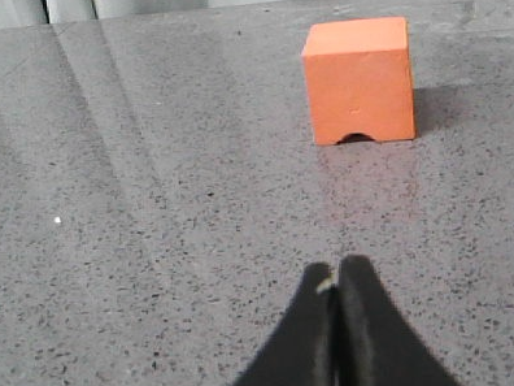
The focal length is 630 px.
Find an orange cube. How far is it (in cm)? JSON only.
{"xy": [357, 63], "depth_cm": 35.6}
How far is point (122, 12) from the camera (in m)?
0.754
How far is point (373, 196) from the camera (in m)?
0.329
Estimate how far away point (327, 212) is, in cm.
32.0
